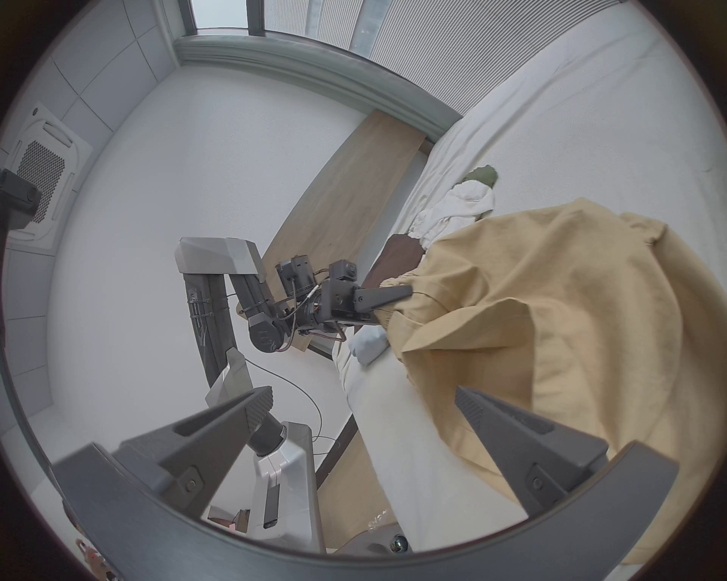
Input: Straight-line distance, the spot at (301, 387) to the spot at (290, 120) in mm? Digits only.
Output: 1585
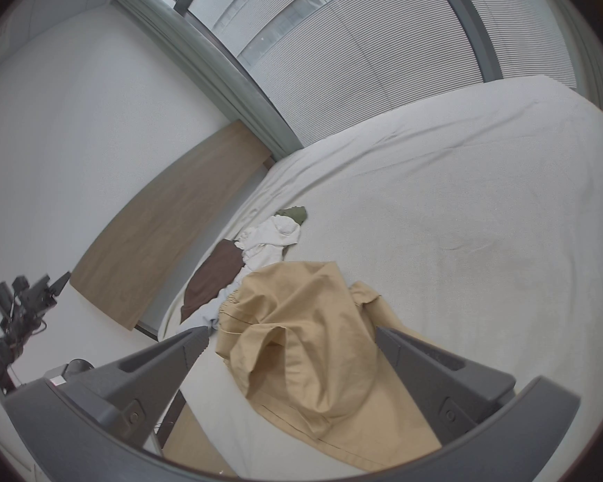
Input: Straight-line distance, the spot at (238, 253) to the spot at (296, 393) in mm? Digits only.
Output: 464
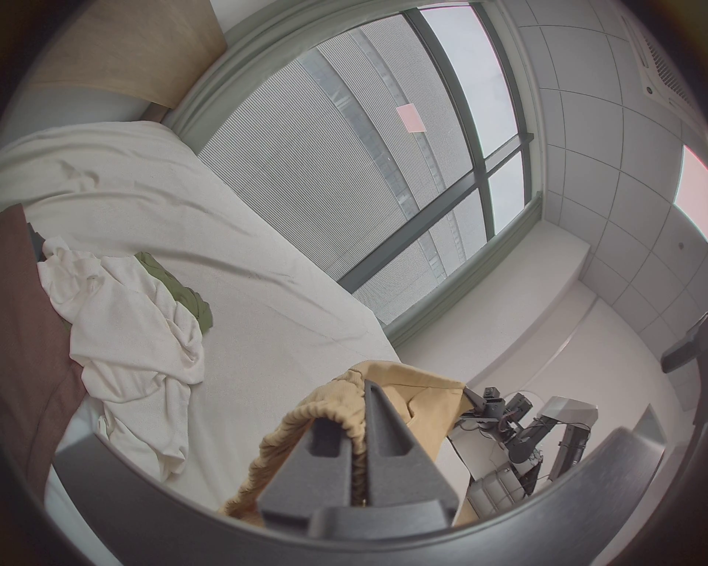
Input: Straight-line distance, the spot at (378, 199) to the spot at (328, 188) in mm? Digits only.
Output: 382
